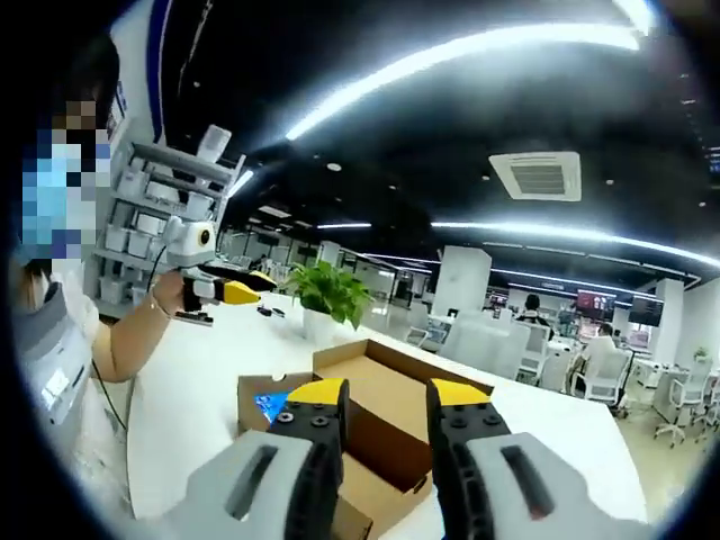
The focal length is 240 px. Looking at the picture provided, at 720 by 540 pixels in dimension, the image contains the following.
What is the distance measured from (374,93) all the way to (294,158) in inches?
76.71

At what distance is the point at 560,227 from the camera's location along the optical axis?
2.81m

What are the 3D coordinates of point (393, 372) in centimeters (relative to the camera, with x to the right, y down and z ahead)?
(2.8, 20.3, 45.1)

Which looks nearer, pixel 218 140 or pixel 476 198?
pixel 218 140

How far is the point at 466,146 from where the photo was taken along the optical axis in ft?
7.03

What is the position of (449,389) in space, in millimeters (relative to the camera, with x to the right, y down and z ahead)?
(30, 50, 90)

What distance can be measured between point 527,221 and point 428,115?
235.0 centimetres

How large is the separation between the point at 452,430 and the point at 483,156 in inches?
108.65

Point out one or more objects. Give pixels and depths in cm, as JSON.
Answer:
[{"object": "box", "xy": [383, 388], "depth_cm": 38.7}, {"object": "potted green plant", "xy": [330, 296], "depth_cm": 87.5}, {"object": "blue packet", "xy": [268, 403], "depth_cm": 29.9}]

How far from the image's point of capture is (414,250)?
201.16 inches

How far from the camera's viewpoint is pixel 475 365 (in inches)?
44.15

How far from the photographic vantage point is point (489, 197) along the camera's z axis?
2.94 metres

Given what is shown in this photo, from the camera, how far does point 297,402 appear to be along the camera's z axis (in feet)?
0.27

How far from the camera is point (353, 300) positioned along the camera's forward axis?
90.2 cm

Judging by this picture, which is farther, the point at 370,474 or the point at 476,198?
the point at 476,198

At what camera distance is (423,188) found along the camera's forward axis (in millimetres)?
3304

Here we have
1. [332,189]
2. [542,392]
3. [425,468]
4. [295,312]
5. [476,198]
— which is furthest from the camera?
[332,189]

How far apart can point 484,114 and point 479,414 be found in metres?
2.31
